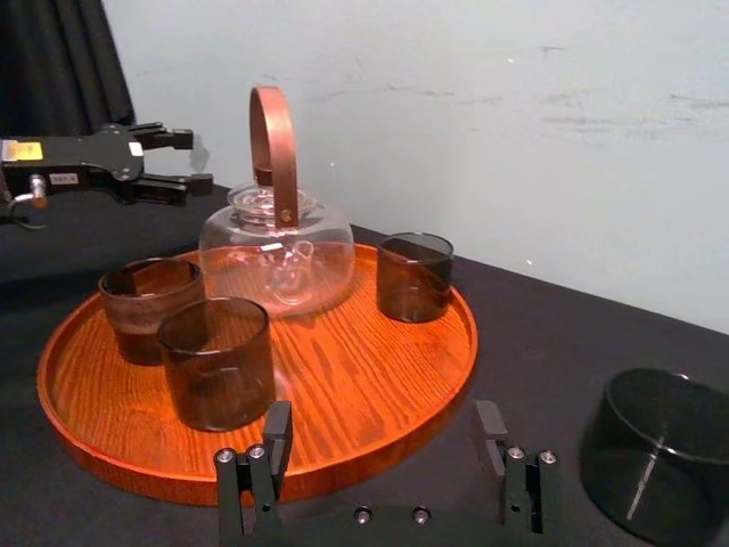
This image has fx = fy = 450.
Q: camera distance: pixel [556, 177] less than the tray seen at [376, 377]? Answer yes or no.
A: no
